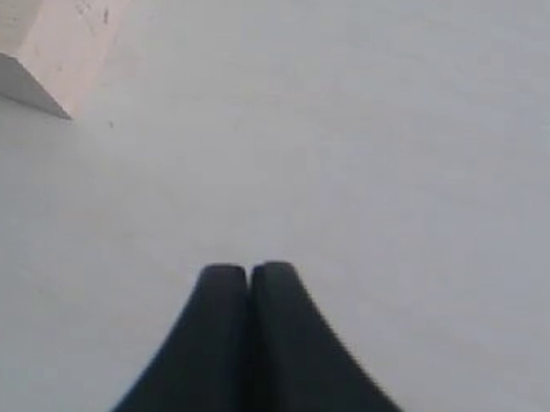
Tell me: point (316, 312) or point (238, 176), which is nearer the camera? Point (316, 312)
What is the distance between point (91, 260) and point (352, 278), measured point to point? 11.4 cm
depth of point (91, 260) 36.0 cm
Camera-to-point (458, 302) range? 34.8 cm
